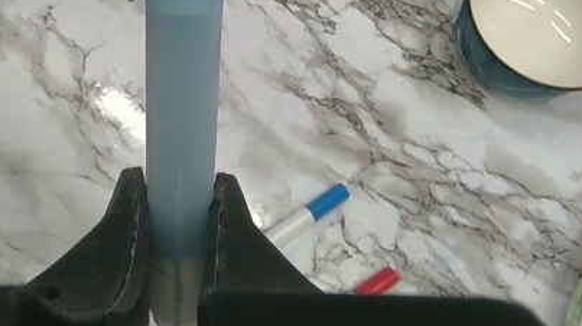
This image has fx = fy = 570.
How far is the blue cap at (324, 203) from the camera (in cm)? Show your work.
Real size ≈ 2.9 cm
Opposite edges: (311, 213), (345, 189)
Size in pixels = √((345 - 311)² + (213 - 189)²) = 42 px
Depth = focal length × real size / size in pixels = 570 × 2.9 / 42 = 39.4 cm
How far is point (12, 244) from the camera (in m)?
0.393
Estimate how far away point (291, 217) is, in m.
0.386
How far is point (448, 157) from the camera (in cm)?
39.9
